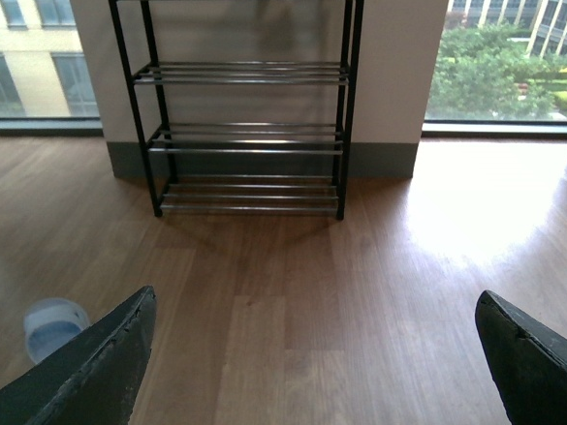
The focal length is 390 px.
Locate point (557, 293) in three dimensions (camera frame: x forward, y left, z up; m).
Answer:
(0.797, -0.575, -0.171)

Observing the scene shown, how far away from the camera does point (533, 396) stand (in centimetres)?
7.8

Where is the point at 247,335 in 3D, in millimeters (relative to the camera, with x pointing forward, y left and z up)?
(719, 67, -230)

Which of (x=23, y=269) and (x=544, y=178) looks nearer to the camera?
(x=23, y=269)

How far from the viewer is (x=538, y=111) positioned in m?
1.500

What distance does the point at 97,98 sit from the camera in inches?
44.98

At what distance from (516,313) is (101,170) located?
1392mm

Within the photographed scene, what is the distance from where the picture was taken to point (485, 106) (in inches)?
59.07

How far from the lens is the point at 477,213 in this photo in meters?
1.069

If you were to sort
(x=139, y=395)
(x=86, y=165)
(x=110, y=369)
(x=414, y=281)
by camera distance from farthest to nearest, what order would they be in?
(x=86, y=165) → (x=414, y=281) → (x=139, y=395) → (x=110, y=369)

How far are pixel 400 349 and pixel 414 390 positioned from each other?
0.081m

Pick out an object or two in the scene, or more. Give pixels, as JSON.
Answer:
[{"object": "grey skirting", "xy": [381, 159]}, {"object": "yellow building", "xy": [13, 87]}, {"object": "white wall", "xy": [391, 54]}]

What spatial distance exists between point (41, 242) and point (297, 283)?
646 mm

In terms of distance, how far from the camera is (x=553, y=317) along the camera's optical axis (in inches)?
29.30

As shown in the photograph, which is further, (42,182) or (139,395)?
(42,182)

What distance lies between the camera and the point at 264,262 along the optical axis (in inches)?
35.25

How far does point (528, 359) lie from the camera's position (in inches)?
3.10

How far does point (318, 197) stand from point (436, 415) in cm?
64.8
